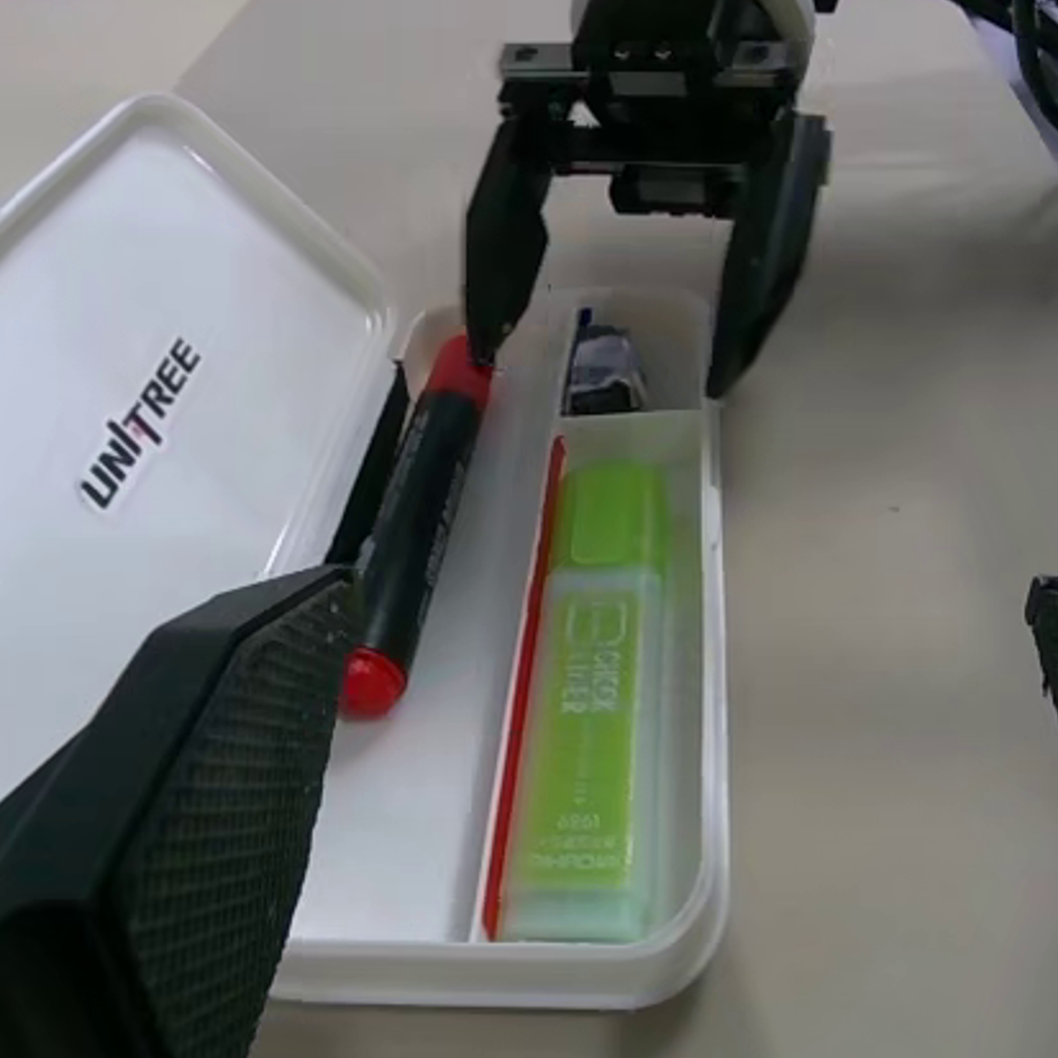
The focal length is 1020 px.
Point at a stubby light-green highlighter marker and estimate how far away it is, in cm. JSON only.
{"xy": [582, 869], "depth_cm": 17.3}
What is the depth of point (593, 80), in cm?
24.3
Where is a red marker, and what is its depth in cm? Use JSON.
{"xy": [400, 562], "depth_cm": 21.9}
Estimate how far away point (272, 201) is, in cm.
25.7
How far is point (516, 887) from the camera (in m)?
0.173
